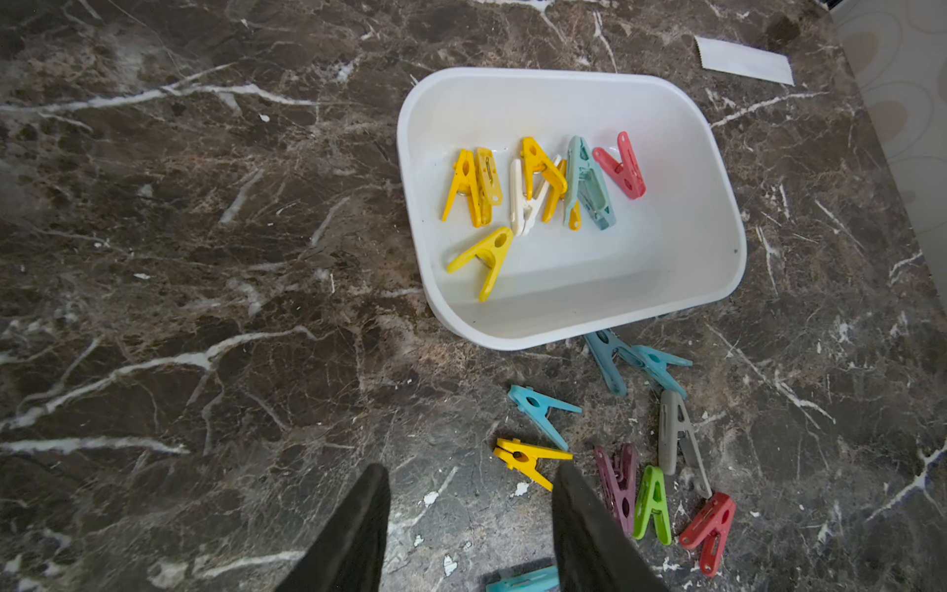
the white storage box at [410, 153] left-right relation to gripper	left
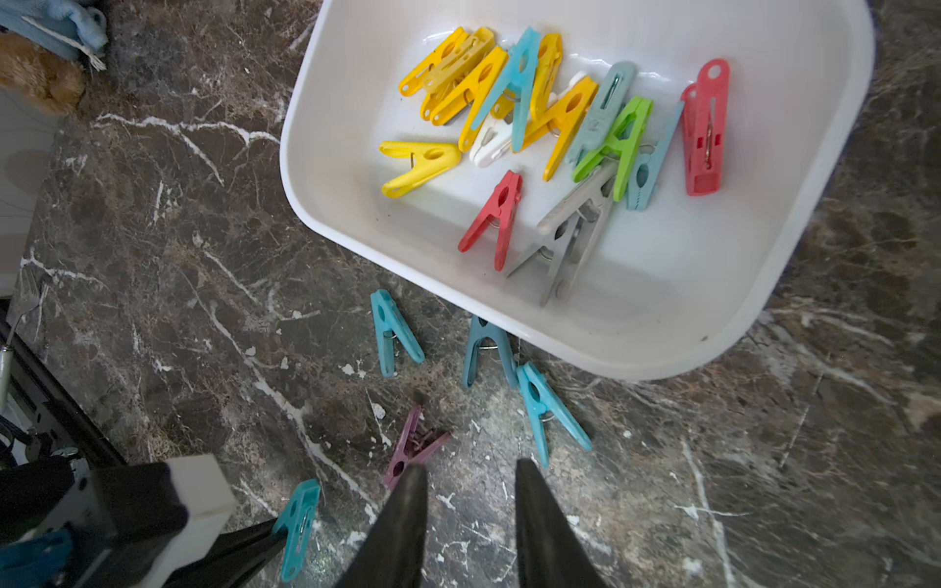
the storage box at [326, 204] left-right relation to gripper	left
